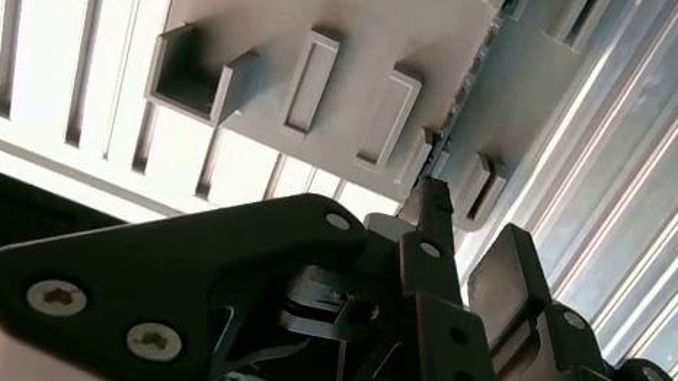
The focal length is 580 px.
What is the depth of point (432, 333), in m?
0.09
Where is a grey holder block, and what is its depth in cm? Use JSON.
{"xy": [184, 85], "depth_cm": 30.5}
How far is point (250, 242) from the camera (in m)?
0.10
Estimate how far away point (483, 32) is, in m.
0.30
